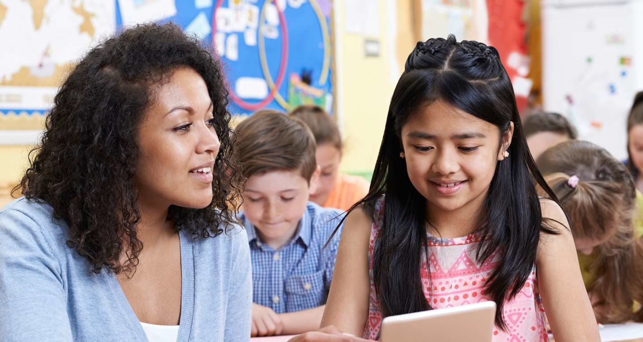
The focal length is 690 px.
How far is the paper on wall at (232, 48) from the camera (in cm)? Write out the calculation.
Opposite edges: (232, 33), (232, 60)
Physical span ~ 13.2 cm
Span in pixels = 60 - 33 = 27 px
Depth = focal length * physical span / span in pixels = 690 * 13.2 / 27 = 337.3 cm
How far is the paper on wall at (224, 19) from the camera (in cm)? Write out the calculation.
Opposite edges: (225, 7), (225, 32)
Physical span ~ 12.3 cm
Span in pixels = 32 - 7 = 25 px
Depth = focal length * physical span / span in pixels = 690 * 12.3 / 25 = 339.5 cm
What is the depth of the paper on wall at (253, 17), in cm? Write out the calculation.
Opposite edges: (253, 5), (251, 28)
Physical span ~ 11.7 cm
Span in pixels = sqrt((253 - 251)**2 + (28 - 5)**2) = 23 px
Depth = focal length * physical span / span in pixels = 690 * 11.7 / 23 = 351.0 cm
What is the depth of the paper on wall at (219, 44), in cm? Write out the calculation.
Opposite edges: (221, 32), (219, 56)
Physical span ~ 11.5 cm
Span in pixels = sqrt((221 - 219)**2 + (56 - 32)**2) = 24 px
Depth = focal length * physical span / span in pixels = 690 * 11.5 / 24 = 330.6 cm
